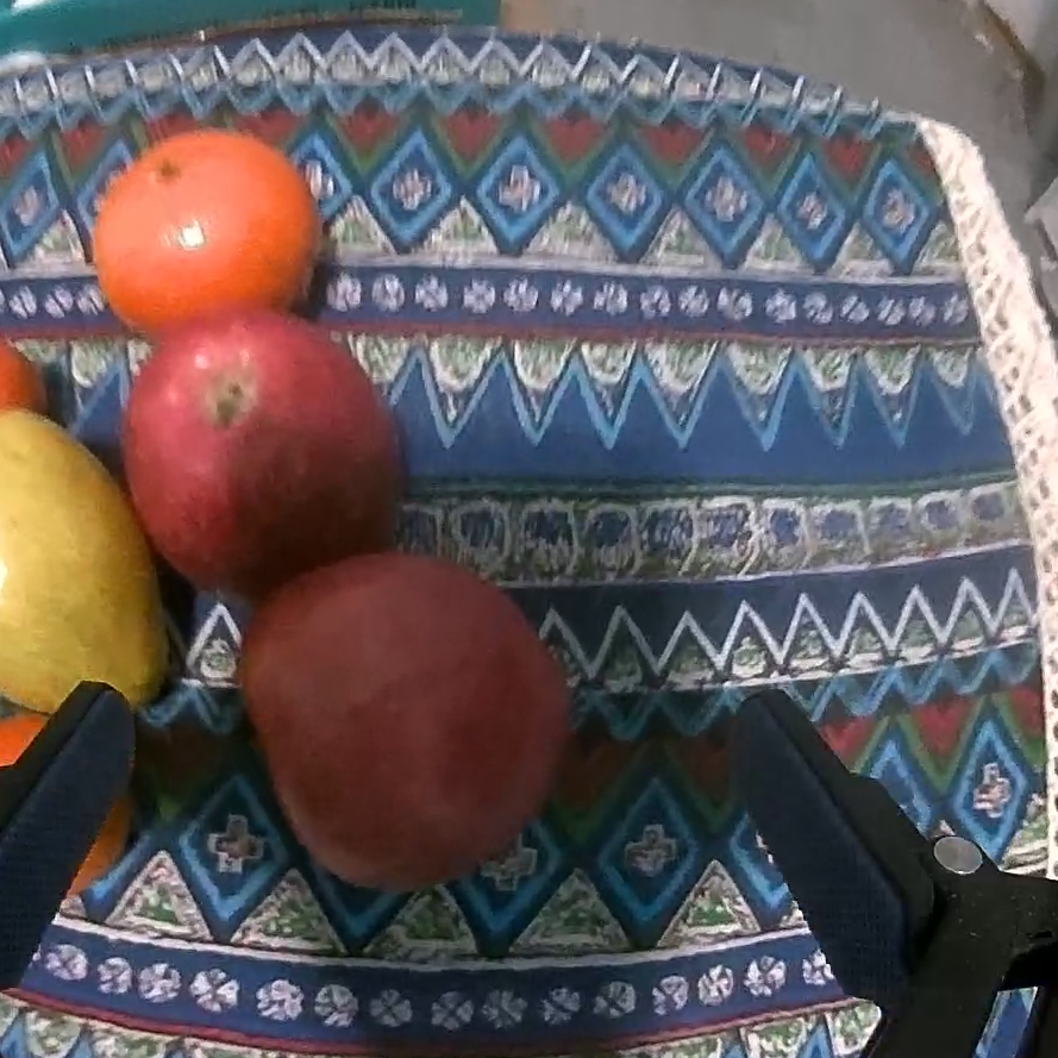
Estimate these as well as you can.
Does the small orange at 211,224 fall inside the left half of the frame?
Yes
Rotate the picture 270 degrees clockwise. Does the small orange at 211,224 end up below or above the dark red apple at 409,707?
Below
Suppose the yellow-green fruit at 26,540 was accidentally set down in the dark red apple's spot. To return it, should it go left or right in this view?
Left
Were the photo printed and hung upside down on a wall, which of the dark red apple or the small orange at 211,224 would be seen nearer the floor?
The small orange
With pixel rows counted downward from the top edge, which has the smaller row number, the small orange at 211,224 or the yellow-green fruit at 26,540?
The small orange
